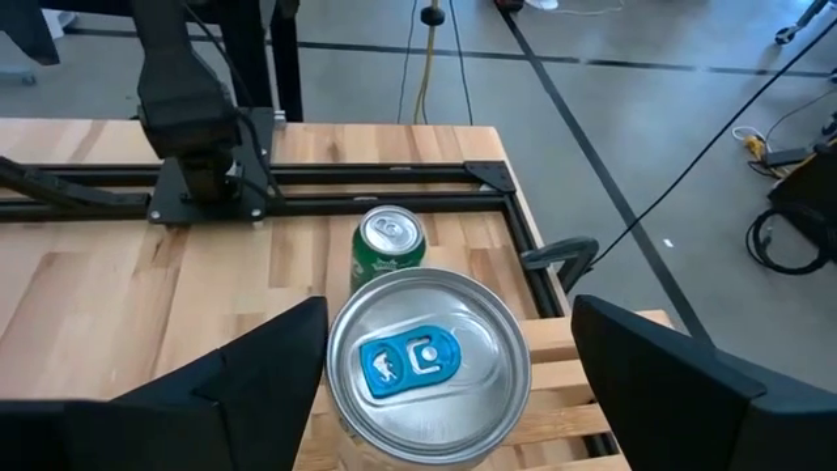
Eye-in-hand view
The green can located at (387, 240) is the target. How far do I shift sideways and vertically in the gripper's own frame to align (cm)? Left by 3.4 centimetres / down by 7.3 centimetres
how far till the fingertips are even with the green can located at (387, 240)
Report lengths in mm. Approx. 240 millimetres
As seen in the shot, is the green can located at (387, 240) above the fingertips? Yes
